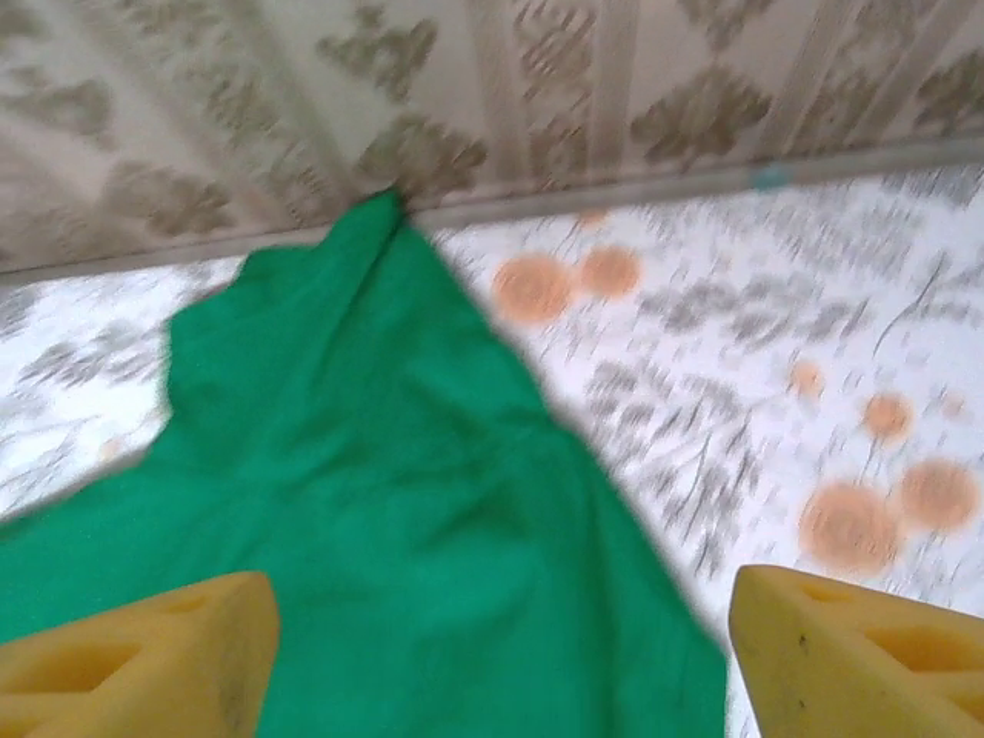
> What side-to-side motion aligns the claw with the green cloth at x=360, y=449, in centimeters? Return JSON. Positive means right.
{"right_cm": -6.4}
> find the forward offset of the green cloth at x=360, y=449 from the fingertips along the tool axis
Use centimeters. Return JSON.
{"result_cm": 17.3}
